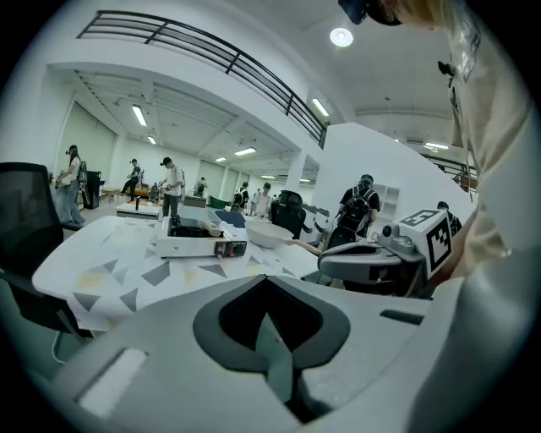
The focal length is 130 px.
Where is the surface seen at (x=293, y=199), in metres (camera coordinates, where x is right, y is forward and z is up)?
(0.251, 1.331, 0.167)

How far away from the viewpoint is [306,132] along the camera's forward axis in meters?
2.984

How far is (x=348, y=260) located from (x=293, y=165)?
317.6cm

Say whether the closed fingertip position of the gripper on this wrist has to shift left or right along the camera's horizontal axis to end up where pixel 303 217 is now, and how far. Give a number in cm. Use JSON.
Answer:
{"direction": "right", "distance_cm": 32.7}

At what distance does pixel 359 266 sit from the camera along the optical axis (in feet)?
0.399

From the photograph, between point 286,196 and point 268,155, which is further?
point 268,155

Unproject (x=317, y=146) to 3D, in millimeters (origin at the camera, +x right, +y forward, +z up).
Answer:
(1301, 3148, 1875)

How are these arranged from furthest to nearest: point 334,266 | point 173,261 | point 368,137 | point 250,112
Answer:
point 368,137 > point 250,112 > point 173,261 > point 334,266

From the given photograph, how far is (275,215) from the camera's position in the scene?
60.69 inches

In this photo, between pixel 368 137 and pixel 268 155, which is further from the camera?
pixel 268 155

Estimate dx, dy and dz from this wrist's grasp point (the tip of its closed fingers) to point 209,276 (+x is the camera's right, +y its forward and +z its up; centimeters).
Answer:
(-19.5, 24.0, -13.6)

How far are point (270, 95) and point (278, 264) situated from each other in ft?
10.075

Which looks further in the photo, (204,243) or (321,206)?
(321,206)

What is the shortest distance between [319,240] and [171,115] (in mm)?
4850

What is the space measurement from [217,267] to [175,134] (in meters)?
5.469

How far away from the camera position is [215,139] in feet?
11.523

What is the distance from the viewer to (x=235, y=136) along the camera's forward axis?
339.3cm

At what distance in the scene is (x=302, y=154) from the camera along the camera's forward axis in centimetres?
285.7

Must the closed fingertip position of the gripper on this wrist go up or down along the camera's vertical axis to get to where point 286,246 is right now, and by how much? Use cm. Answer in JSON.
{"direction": "down", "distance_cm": 15.5}

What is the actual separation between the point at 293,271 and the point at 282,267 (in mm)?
51

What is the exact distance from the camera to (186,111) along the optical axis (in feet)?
7.156

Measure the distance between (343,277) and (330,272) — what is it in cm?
1.7

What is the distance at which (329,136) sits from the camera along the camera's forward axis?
3.246 m

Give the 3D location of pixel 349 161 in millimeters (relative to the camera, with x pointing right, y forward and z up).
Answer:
(2006, 2785, 1338)

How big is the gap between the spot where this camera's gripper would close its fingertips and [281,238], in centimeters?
53.6

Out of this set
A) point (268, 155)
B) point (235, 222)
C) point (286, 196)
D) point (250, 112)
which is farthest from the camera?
point (268, 155)

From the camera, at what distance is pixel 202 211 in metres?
0.610
